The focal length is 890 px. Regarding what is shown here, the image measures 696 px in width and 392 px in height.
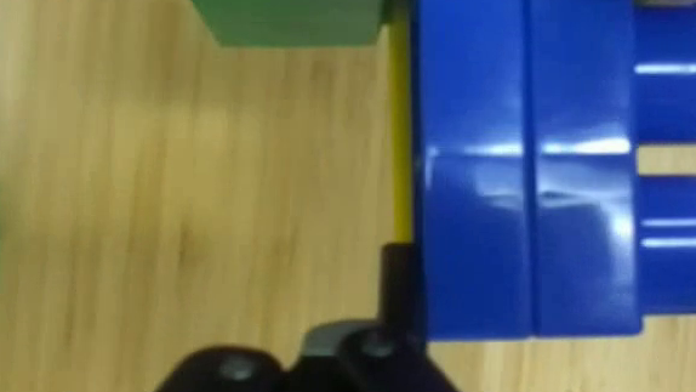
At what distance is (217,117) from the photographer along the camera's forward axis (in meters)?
0.285

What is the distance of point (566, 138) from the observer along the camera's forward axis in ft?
0.455

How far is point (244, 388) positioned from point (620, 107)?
0.073 metres

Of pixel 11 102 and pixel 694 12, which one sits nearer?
pixel 694 12

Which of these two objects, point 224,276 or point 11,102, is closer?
point 11,102

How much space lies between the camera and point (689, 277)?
0.485 ft

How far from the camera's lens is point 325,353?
0.419ft

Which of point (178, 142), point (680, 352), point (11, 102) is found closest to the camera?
point (11, 102)

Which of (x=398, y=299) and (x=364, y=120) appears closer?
(x=398, y=299)

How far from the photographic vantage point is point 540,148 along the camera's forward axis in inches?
5.44

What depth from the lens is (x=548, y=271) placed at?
13.9cm

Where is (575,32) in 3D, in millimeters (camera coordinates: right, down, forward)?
(36, -26, 138)

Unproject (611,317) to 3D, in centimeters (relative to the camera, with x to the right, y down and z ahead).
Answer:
(4.2, 1.9, 13.9)

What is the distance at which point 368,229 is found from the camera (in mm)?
311

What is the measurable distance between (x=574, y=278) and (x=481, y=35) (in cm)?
4.1

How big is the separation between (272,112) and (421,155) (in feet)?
0.526

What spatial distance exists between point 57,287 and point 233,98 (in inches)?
3.03

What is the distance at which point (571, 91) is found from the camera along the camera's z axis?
0.453ft

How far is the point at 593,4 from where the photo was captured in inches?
5.42

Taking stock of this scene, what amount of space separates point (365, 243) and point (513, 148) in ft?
0.576

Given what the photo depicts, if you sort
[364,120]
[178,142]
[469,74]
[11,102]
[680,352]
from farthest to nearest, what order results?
[680,352] > [364,120] > [178,142] > [11,102] > [469,74]

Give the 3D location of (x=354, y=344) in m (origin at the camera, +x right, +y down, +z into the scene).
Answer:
(0.001, 0.021, 0.124)

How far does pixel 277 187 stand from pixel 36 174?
73 mm
